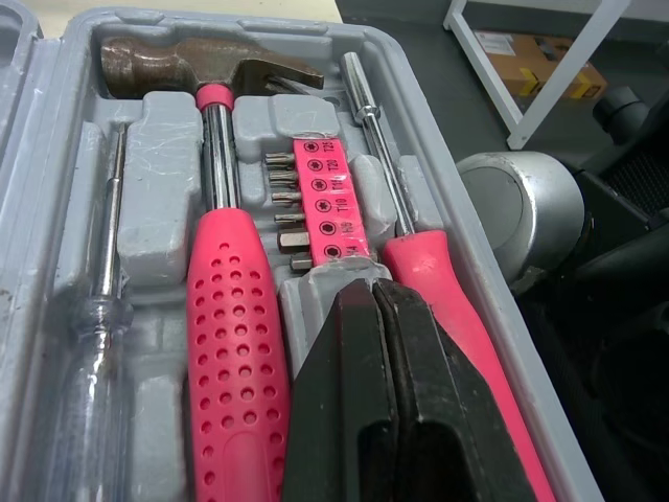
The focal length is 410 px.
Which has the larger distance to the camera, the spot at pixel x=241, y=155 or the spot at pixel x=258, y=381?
The spot at pixel x=241, y=155.
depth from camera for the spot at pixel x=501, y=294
11 centimetres.
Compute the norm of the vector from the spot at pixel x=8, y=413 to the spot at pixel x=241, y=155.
8 centimetres.
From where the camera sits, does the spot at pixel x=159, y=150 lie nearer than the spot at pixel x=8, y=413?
No.
